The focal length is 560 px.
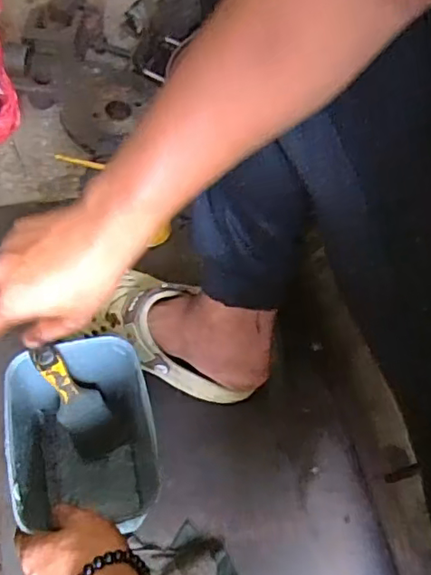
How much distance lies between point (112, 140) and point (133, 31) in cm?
32.5

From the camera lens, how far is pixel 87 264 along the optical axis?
36.0 cm

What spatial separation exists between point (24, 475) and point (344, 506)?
345mm

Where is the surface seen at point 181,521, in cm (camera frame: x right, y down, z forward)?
(-3.9, 24.4, 58.7)

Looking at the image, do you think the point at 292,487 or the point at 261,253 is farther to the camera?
the point at 292,487

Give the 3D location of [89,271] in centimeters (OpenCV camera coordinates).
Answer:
(-8.6, -1.1, 36.2)

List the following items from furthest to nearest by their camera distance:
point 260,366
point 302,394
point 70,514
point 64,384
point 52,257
point 302,394, point 260,366, point 64,384, point 70,514, point 52,257

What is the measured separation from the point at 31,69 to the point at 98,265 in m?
0.64

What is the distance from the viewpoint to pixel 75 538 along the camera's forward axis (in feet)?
1.23

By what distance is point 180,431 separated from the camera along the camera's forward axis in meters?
0.63

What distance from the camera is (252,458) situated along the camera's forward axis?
631 millimetres

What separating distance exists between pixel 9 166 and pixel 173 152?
598 millimetres

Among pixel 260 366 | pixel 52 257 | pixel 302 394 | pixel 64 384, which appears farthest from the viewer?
pixel 302 394

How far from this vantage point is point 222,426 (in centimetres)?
63.9

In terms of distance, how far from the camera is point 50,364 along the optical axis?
0.48 metres

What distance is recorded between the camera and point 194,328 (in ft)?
1.86

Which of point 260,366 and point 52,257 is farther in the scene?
point 260,366

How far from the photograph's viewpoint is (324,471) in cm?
63.5

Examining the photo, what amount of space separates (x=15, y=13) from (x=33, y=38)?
296 millimetres

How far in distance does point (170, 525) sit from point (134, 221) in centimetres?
37.1

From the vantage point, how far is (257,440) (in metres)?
0.64

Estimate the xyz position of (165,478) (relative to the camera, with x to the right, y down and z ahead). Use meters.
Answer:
(-0.058, 0.206, 0.601)
